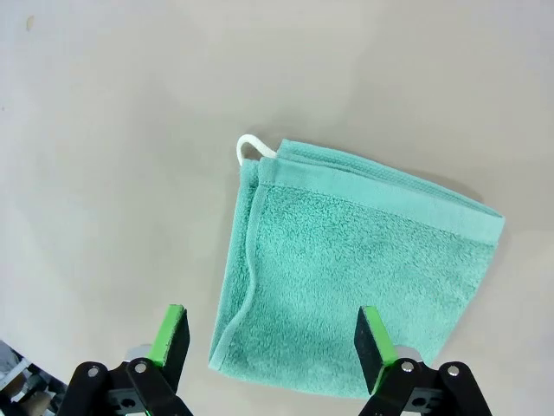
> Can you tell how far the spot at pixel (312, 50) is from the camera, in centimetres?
18.5 centimetres.
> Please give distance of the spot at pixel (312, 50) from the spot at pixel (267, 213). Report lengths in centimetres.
11.2 centimetres.
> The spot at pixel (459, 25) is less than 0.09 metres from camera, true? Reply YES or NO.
NO.
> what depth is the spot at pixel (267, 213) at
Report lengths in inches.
8.0 inches.
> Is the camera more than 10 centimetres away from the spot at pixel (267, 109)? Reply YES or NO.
YES.
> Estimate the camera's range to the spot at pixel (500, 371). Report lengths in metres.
0.227 metres.
